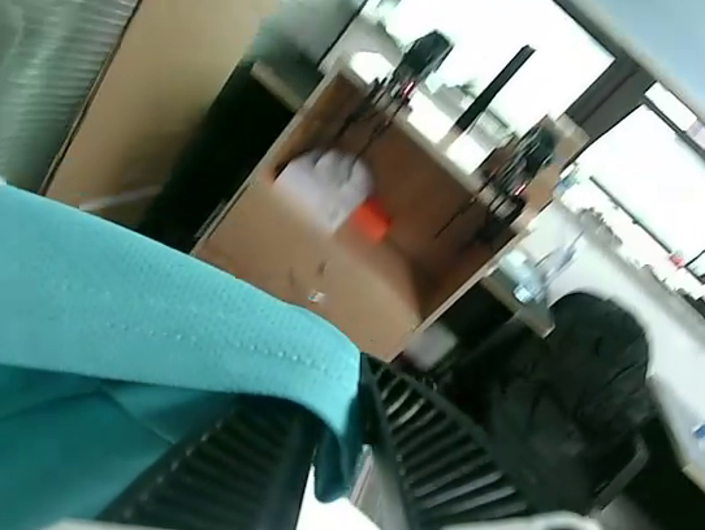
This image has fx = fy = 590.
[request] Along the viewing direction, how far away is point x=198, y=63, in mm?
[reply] 1709 mm.
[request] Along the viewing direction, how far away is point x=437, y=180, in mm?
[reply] 1809 mm.
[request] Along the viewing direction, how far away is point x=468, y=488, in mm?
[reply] 88 mm.
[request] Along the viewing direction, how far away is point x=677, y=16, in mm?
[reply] 2305 mm.
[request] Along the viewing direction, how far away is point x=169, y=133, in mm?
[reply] 1822 mm.
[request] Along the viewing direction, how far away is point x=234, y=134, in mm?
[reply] 2172 mm.
